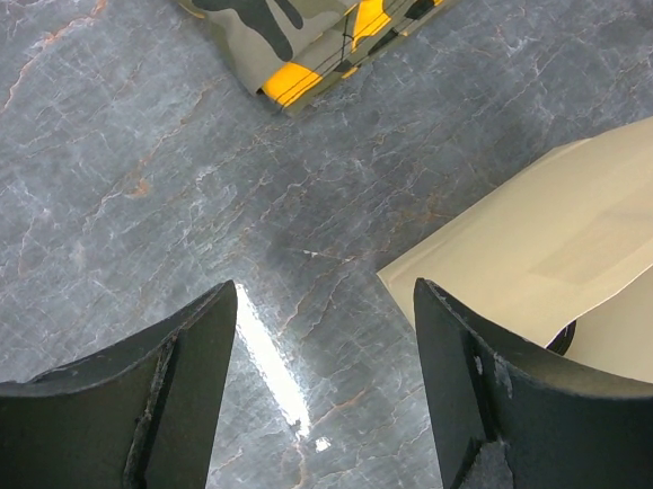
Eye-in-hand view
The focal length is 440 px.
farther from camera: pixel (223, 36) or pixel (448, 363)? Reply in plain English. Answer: Probably pixel (223, 36).
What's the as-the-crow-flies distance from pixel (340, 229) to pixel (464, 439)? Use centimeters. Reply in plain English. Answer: Straight line: 30.9 cm.
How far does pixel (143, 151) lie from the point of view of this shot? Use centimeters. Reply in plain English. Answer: Depth: 38.3 cm.
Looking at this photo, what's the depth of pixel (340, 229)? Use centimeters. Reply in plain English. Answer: That's 40.0 cm.
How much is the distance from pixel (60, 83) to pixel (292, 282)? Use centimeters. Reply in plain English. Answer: I get 26.4 cm.
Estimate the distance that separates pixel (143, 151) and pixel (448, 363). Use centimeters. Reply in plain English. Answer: My estimate is 35.2 cm.
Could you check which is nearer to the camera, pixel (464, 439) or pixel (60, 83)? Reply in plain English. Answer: Pixel (464, 439) is nearer.
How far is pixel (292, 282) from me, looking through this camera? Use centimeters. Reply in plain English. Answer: Its depth is about 39.8 cm.
